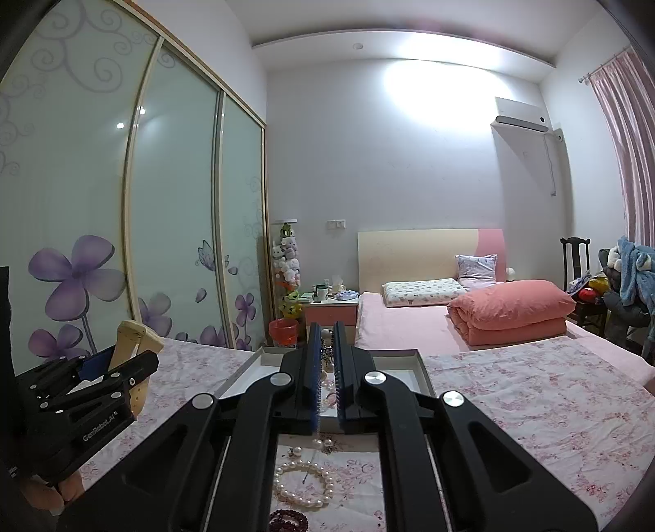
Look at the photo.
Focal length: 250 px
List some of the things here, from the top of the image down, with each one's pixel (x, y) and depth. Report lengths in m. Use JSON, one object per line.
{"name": "white patterned pillow", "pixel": [474, 272], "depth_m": 1.984}
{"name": "white patterned pillow", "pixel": [441, 291], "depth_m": 1.808}
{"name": "pink folded quilt", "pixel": [528, 310], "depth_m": 0.955}
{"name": "nightstand", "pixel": [327, 312], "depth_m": 2.079}
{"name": "red trash bin", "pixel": [283, 332], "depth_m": 2.055}
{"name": "white tray", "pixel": [407, 366], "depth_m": 0.445}

